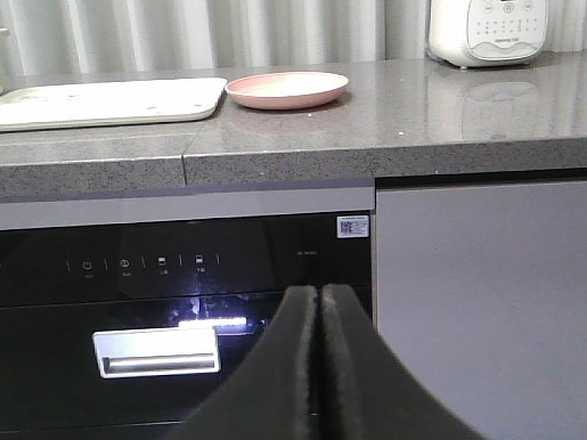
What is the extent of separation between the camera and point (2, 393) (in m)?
0.829

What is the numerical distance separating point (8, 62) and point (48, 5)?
0.160 m

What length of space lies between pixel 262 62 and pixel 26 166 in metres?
0.684

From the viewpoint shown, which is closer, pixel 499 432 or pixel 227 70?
pixel 499 432

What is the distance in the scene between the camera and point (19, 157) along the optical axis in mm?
691

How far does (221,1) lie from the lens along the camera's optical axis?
1209 mm

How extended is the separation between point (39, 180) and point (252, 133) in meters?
0.255

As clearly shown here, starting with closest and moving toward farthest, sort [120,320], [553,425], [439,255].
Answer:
1. [439,255]
2. [120,320]
3. [553,425]

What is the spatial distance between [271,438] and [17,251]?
2.453 feet

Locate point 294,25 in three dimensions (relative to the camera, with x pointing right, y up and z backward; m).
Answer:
(0.003, 0.426, -1.225)

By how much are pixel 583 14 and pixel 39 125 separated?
3.505 feet

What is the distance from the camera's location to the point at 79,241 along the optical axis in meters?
0.725

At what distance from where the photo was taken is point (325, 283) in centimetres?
74.7

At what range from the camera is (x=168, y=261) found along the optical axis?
73.7 cm

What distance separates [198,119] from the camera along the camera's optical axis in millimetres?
810

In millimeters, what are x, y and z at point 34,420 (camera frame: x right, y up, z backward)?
(-365, -283, -848)

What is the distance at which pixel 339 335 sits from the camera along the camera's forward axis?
9.6 cm

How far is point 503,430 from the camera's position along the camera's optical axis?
84.2 centimetres

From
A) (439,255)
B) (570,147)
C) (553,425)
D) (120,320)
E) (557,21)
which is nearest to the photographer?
(570,147)

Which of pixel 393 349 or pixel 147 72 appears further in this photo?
pixel 147 72

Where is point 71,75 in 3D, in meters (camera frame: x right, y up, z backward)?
(-0.476, 0.311, -1.235)

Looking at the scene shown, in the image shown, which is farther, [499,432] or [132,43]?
[132,43]

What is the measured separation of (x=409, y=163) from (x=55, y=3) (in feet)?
3.170
